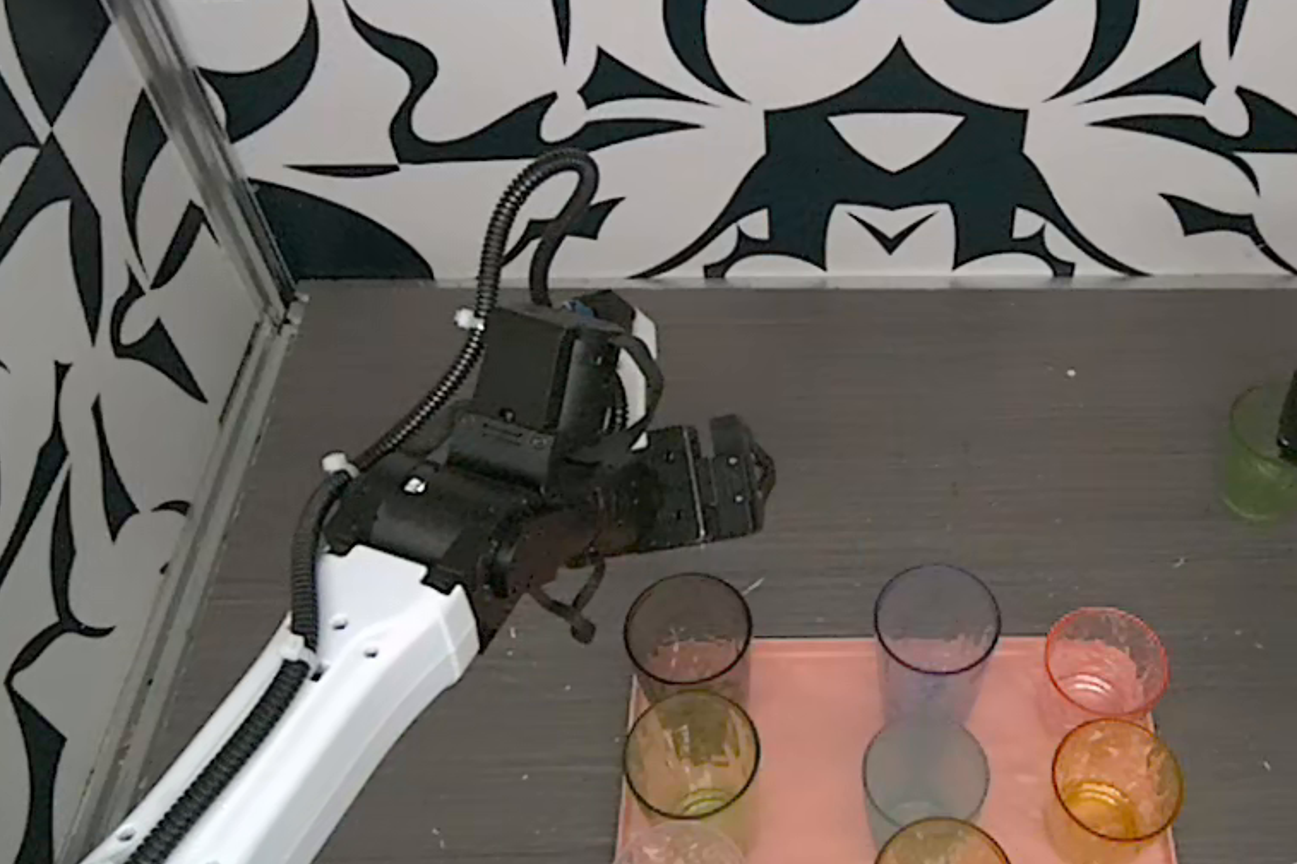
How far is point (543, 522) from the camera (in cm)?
57.6
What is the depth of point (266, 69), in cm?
110.4
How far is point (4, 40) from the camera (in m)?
0.903
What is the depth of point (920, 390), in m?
1.237
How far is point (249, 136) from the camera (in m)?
1.163
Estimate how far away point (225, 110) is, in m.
1.137
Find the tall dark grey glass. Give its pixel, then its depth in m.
(679, 626), 0.861 m
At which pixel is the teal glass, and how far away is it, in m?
(910, 774), 0.872 m
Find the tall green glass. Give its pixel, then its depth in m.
(686, 741), 0.850 m
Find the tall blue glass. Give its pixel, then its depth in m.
(932, 624), 0.860 m
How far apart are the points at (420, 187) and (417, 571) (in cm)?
76.0
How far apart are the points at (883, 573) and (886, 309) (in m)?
0.443
